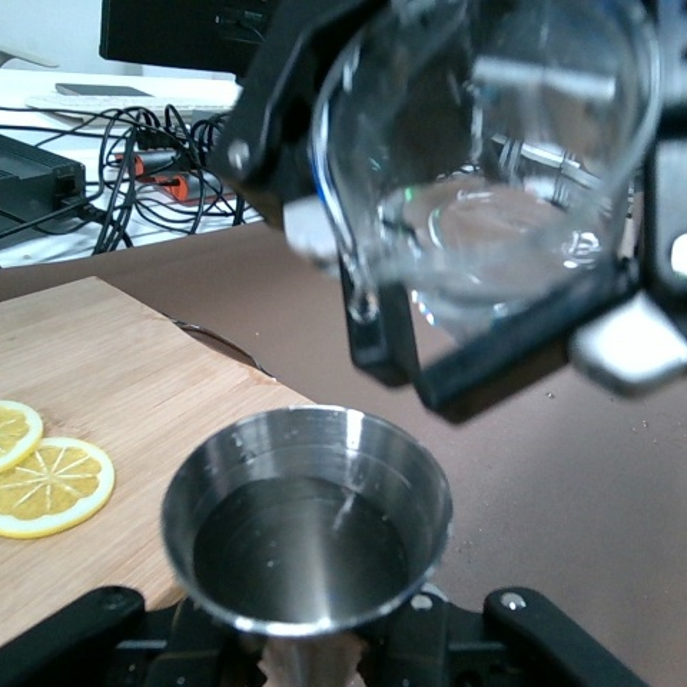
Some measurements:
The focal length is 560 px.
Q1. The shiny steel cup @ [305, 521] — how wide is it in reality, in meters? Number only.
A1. 0.051

